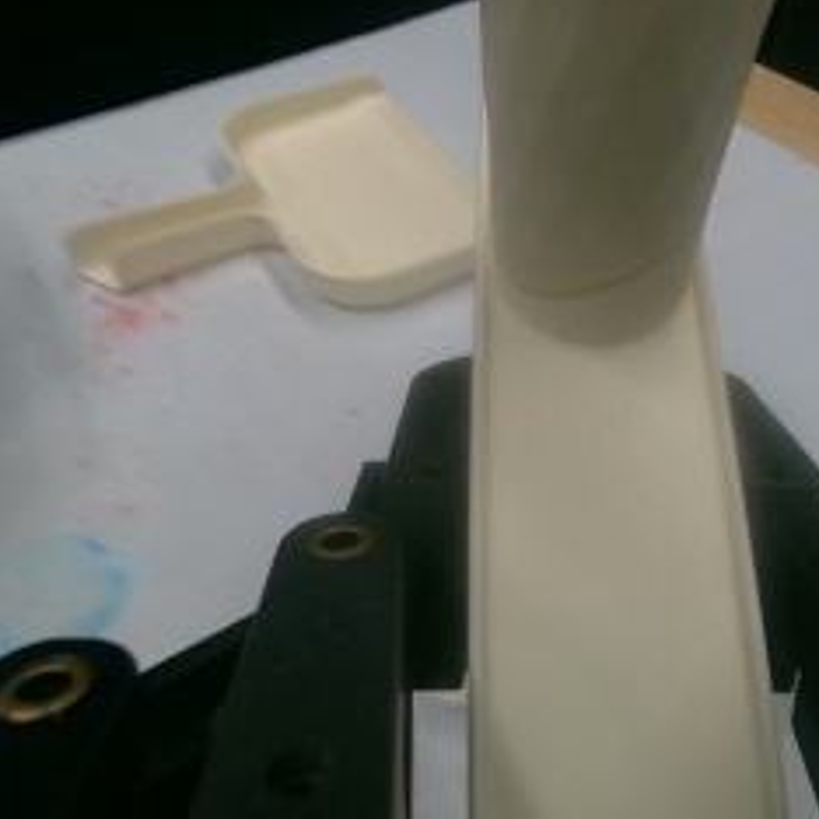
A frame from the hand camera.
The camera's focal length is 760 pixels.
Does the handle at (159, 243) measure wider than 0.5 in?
yes
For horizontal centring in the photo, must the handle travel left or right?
right
